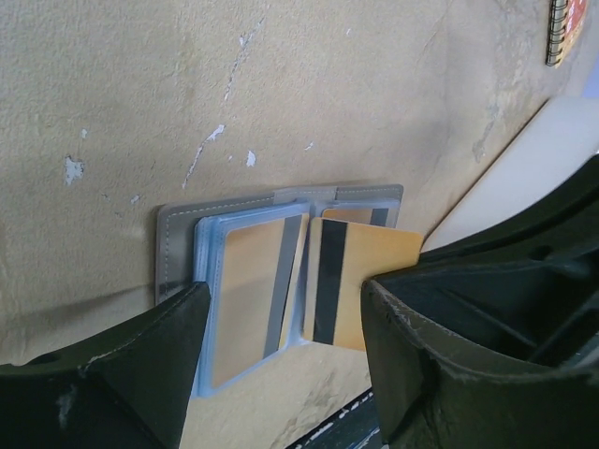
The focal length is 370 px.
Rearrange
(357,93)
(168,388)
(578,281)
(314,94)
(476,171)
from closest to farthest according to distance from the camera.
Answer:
1. (168,388)
2. (578,281)
3. (314,94)
4. (357,93)
5. (476,171)

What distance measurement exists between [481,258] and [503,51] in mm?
243

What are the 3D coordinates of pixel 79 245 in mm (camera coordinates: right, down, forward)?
(-79, 6, 126)

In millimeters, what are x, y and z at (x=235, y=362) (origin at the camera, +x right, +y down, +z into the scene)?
(-35, 68, 183)

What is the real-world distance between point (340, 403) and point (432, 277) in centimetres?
21.3

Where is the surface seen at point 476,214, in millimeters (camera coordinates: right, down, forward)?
(158, -12, 332)

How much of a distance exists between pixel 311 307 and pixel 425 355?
135 mm

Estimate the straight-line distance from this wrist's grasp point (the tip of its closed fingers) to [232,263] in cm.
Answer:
2.7

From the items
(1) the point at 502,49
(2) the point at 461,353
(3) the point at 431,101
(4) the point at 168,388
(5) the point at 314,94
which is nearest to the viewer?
(2) the point at 461,353

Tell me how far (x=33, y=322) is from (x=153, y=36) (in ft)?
0.346

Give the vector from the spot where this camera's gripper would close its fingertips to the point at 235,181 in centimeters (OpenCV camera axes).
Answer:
(-2.3, -4.6, 1.5)

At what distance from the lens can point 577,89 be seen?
1.755 feet

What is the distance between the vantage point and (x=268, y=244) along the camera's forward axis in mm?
173

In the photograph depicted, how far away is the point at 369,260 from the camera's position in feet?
0.609

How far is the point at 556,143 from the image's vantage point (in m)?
0.370

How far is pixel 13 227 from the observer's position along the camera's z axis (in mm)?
111

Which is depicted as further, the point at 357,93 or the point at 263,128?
the point at 357,93

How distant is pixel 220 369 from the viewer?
6.91 inches

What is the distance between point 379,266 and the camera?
185mm

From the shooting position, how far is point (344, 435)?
0.355 metres

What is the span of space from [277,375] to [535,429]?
21.6cm

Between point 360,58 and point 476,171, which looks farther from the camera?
point 476,171

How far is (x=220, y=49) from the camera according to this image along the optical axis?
137mm

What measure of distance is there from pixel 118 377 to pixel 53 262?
70mm

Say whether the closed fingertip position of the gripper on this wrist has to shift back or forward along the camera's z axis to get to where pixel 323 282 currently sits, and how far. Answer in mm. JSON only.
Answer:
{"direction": "forward", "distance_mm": 50}

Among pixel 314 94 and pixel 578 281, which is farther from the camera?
pixel 314 94

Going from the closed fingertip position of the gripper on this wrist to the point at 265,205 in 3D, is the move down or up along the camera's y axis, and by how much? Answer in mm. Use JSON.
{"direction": "up", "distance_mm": 36}
